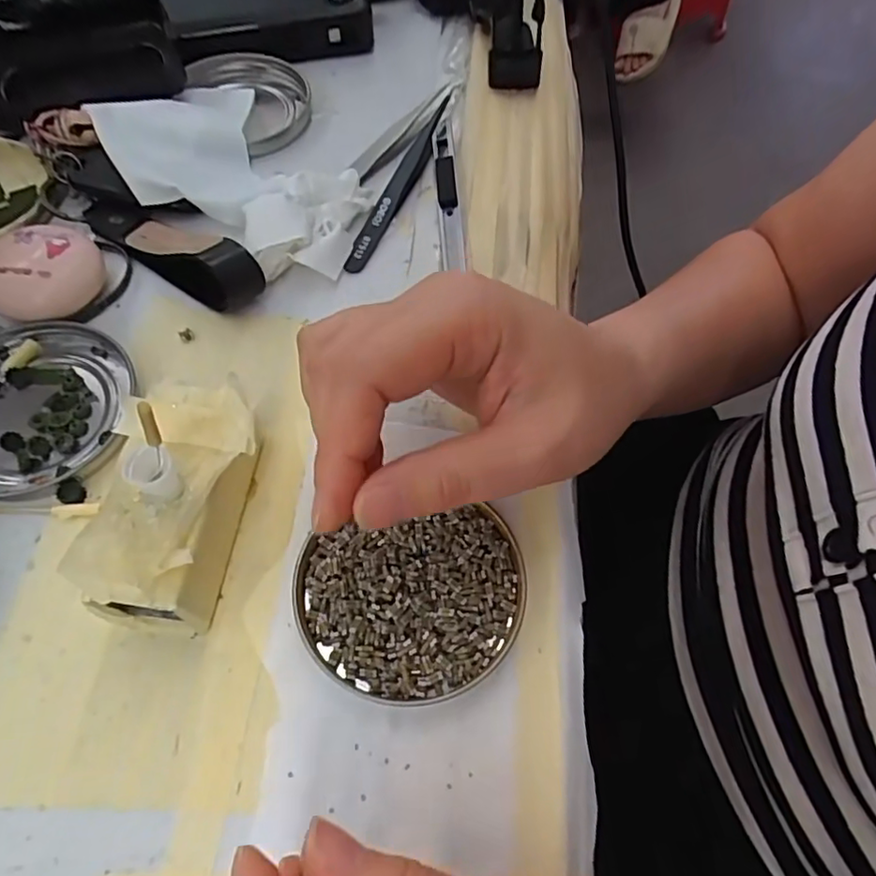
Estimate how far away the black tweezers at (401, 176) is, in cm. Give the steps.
Edges: (450, 92), (345, 272)
Real size parallel to the image plane: about 10.8 cm
Apparent size = sqrt((450 - 345)^2 + (272 - 92)^2) = 208 px
Focal length: about 590 px
Distance = focal length * real size / apparent size = 590 * 10.8 / 208 = 30.6 cm
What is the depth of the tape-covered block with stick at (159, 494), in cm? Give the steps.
Edges: (196, 388), (128, 621)
Real size parallel to the image plane: about 8.4 cm
Apparent size = sqrt((196 - 128)^2 + (621 - 388)^2) = 243 px
Distance = focal length * real size / apparent size = 590 * 8.4 / 243 = 20.4 cm
